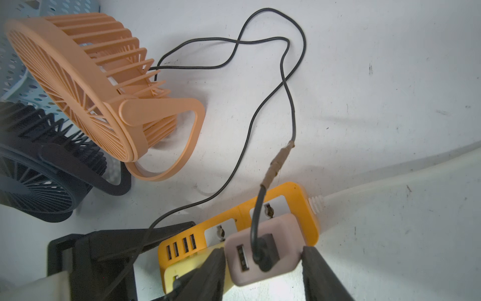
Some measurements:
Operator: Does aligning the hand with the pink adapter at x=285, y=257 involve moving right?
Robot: Yes
